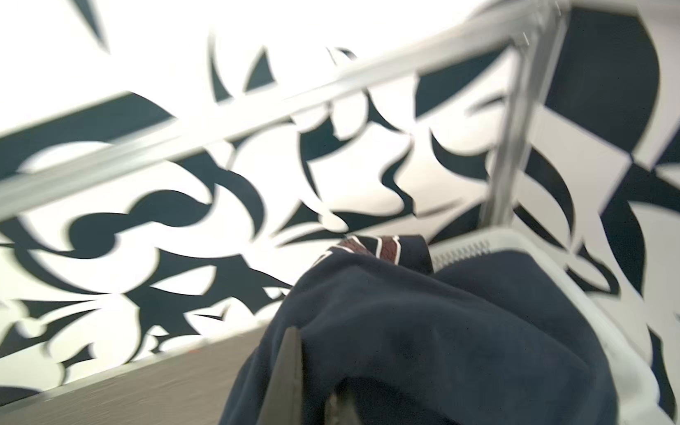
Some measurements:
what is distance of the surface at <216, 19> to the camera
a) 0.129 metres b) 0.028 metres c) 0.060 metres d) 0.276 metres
d
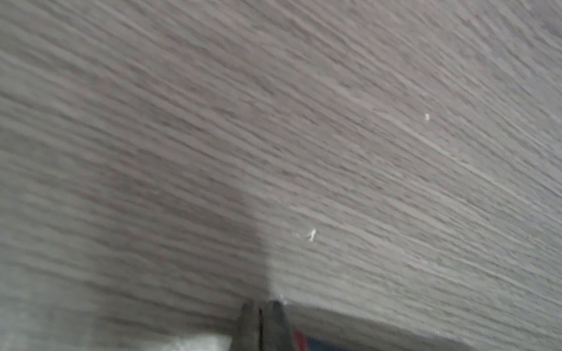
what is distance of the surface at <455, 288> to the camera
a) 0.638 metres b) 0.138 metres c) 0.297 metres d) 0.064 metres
b
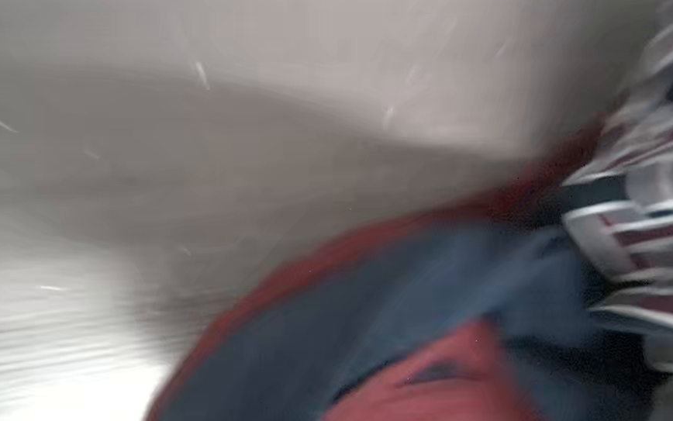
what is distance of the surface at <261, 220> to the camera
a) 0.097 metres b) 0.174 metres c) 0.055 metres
b
